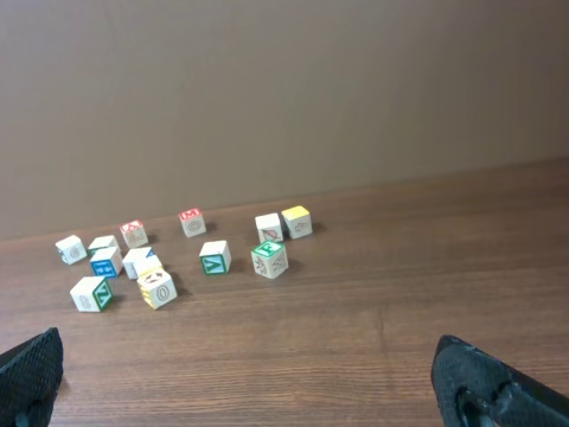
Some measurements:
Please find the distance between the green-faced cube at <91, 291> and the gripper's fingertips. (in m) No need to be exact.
0.39 m.
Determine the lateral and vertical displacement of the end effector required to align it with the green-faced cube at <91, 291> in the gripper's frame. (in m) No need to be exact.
0.18 m left, 0.19 m down.
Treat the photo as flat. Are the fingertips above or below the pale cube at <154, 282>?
Below.
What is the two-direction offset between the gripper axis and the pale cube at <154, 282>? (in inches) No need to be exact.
4 in left, 7 in down.
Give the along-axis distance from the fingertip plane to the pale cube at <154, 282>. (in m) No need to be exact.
0.28 m.
